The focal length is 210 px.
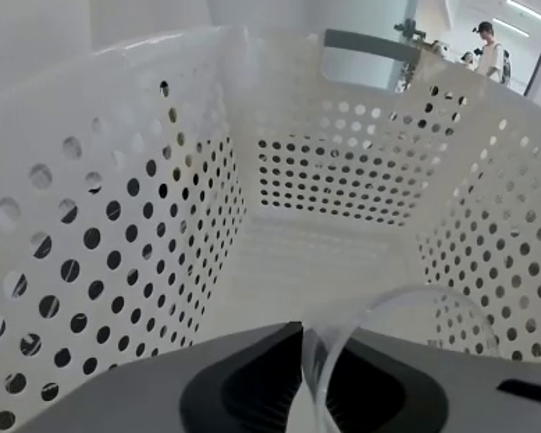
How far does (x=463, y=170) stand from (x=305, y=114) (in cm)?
17.7

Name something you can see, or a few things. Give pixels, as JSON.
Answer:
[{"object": "basket", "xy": [136, 235]}, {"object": "cup", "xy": [323, 418]}]

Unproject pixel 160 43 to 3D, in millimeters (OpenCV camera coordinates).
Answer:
(-64, -94, 93)

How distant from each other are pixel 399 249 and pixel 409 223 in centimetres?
4.0

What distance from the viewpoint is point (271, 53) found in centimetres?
15.8

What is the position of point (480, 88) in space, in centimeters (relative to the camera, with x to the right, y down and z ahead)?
(18.7, -12.1, 11.7)

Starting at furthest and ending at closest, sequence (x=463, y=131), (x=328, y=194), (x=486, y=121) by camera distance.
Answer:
(x=328, y=194)
(x=463, y=131)
(x=486, y=121)

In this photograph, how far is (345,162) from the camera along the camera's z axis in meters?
0.217

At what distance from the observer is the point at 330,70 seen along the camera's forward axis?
69.8 centimetres

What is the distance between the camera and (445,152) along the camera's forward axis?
0.169 metres

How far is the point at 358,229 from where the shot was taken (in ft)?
0.901

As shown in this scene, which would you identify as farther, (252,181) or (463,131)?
(252,181)

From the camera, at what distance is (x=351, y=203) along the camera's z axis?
25.8 cm

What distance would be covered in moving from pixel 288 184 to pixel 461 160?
202 mm

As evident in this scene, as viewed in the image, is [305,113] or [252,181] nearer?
[305,113]

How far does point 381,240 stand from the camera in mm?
267

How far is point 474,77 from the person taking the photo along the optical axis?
0.113 meters

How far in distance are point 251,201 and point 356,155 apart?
15.1 cm
